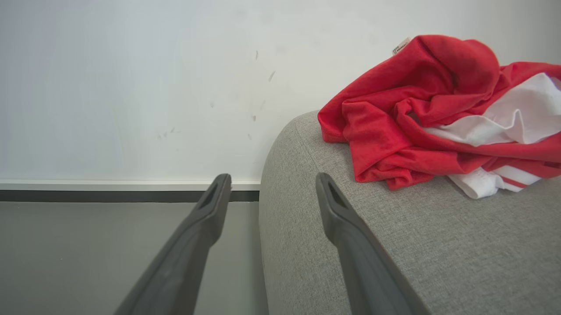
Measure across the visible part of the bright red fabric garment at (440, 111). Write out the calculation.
Real size ~ 9.9 cm
Edges: (435, 35), (445, 174)
Size in pixels = sqrt((445 - 435)**2 + (174 - 35)**2) = 139 px
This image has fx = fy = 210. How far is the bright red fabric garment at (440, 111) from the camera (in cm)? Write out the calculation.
Depth = focal length * real size / size in pixels = 210 * 9.9 / 139 = 15.0 cm
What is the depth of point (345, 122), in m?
0.214
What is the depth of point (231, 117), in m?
0.459
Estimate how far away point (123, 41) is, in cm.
35.2
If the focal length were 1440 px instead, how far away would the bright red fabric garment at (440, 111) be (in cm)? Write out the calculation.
Depth = focal length * real size / size in pixels = 1440 * 9.9 / 139 = 102.6 cm
